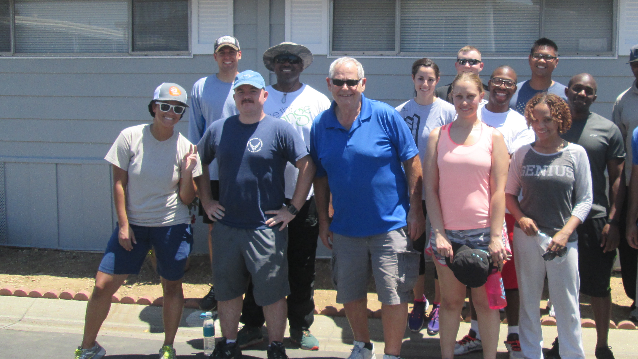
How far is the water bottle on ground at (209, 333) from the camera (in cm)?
395.9
